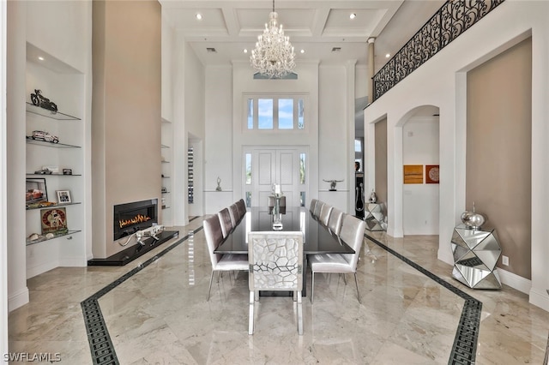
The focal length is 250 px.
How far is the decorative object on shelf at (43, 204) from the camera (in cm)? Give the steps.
Opposite edges: (25, 206), (56, 203)
Actual size ≈ 38.4 cm
Size in the image = √((56 − 25)² + (206 − 203)²) = 31 px
Distance = focal length × actual size ÷ size in the image = 250 × 38.4 ÷ 31 = 309.7 cm
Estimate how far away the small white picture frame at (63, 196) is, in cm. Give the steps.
Opposite edges: (56, 196), (71, 196)
Actual size ≈ 20.6 cm
Size in the image = 71 − 56 = 15 px
Distance = focal length × actual size ÷ size in the image = 250 × 20.6 ÷ 15 = 343.3 cm
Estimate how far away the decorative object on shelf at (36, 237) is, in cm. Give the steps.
Opposite edges: (26, 240), (46, 237)
Actual size ≈ 24.4 cm
Size in the image = √((46 − 26)² + (240 − 237)²) = 20 px
Distance = focal length × actual size ÷ size in the image = 250 × 24.4 ÷ 20 = 305.0 cm
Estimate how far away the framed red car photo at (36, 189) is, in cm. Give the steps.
Opposite edges: (36, 177), (36, 203)
Actual size ≈ 32.6 cm
Size in the image = 203 − 177 = 26 px
Distance = focal length × actual size ÷ size in the image = 250 × 32.6 ÷ 26 = 313.5 cm
